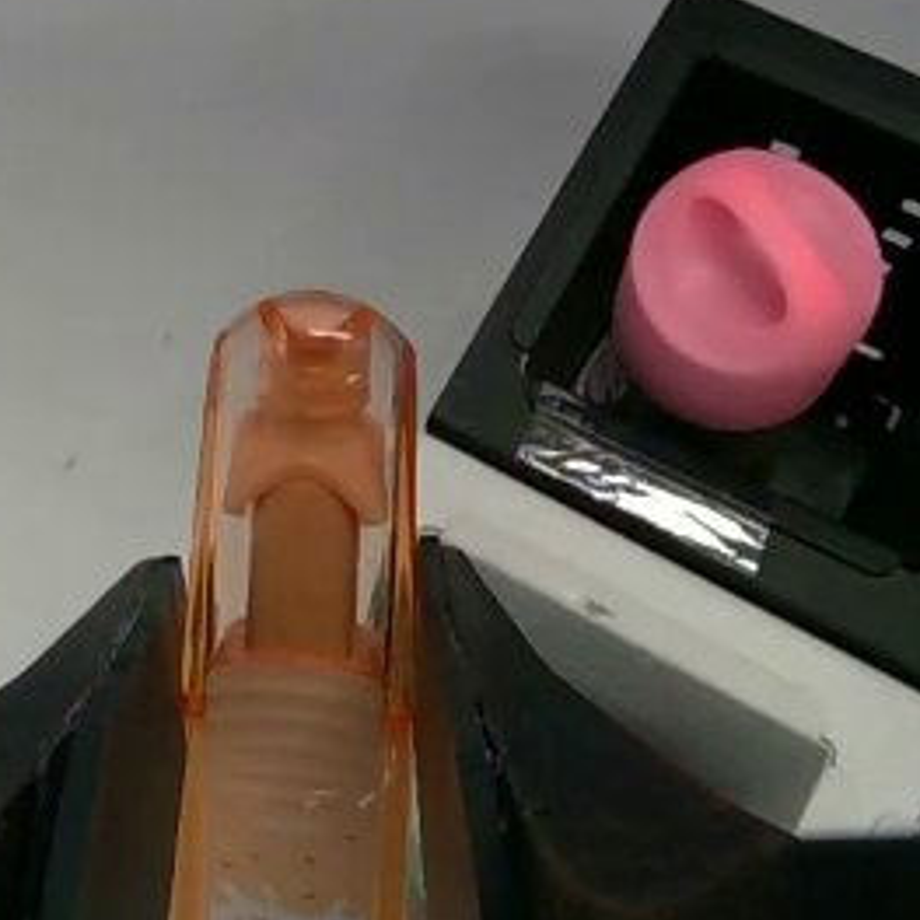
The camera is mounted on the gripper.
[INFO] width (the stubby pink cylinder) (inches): 1.6
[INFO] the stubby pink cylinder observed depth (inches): 8.8
